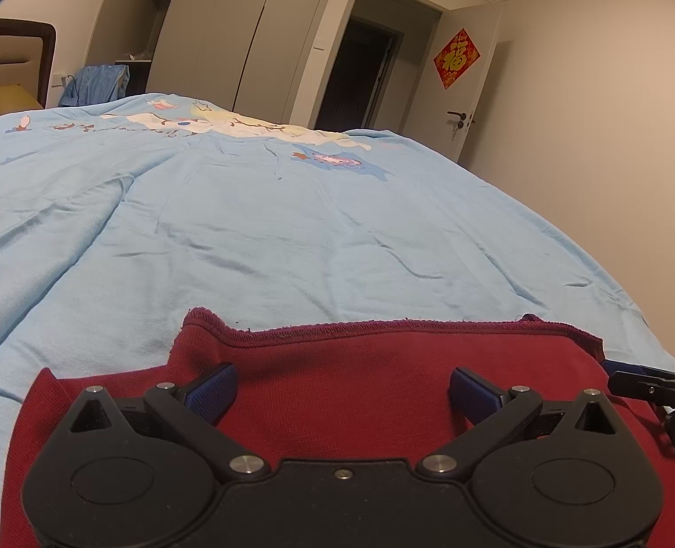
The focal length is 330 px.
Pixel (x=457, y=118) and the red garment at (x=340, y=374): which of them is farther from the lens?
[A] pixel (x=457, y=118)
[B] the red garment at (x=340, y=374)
[A]
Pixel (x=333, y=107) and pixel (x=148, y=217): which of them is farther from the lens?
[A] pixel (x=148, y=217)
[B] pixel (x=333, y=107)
[B]
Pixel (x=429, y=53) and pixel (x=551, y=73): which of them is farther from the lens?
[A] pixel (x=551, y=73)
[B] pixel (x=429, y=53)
[B]
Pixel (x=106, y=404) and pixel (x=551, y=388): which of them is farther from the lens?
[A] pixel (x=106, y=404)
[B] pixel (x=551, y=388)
[B]
